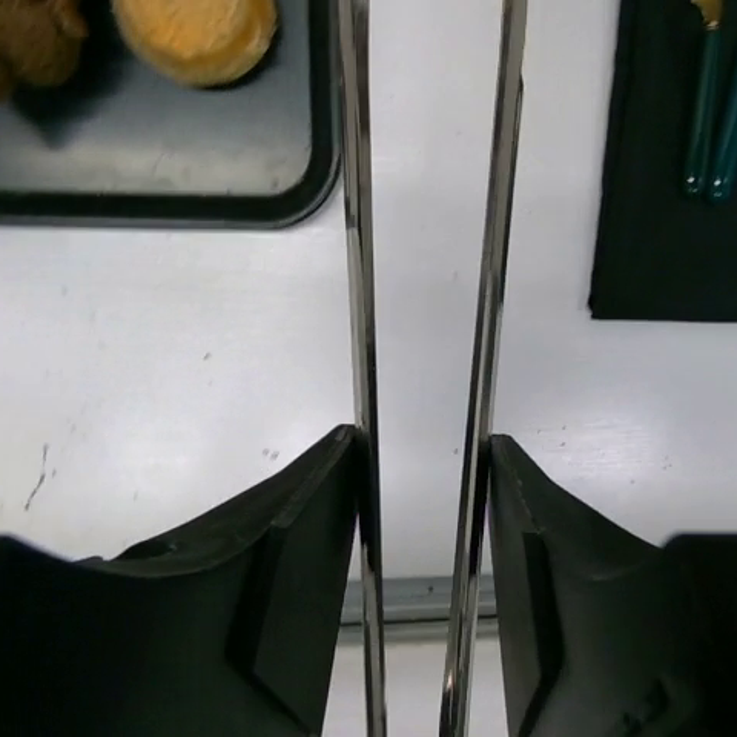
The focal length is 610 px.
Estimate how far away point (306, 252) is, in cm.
31.0
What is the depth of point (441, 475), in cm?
35.4
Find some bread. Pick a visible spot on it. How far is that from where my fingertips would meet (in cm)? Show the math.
Where the fingertips would meet: at (420, 441), depth ~ 14.9 cm
Bread: at (201, 42), depth ~ 24.8 cm
Ahead = object depth - fingertip depth = 24.8 - 14.9 = 9.9 cm
Right of the fingertips ~ -9.5 cm
Down from the fingertips ~ -15.4 cm
Straight-line distance = sqrt(ahead**2 + right**2 + down**2) = sqrt(9.9**2 + (-9.5)**2 + (-15.4)**2) = 20.6 cm
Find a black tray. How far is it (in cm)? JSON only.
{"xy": [123, 146], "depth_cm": 28.5}
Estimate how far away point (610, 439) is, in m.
0.363
